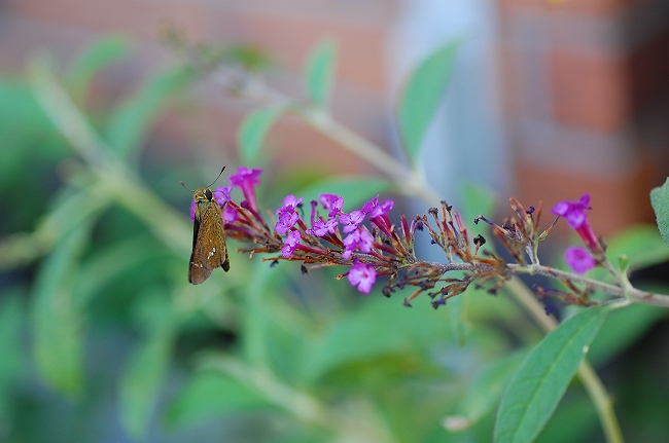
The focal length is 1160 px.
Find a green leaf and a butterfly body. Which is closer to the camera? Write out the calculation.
Green leaf: pixel (61, 312), depth ≈ 41.2 cm
Butterfly body: pixel (207, 237), depth ≈ 25.5 cm
Comparison: 25.5 < 41.2
Answer: butterfly body
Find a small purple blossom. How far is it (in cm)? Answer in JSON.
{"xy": [578, 220], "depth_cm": 23.3}
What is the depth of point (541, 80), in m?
0.526
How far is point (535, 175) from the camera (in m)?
0.551
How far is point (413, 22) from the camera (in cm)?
56.2
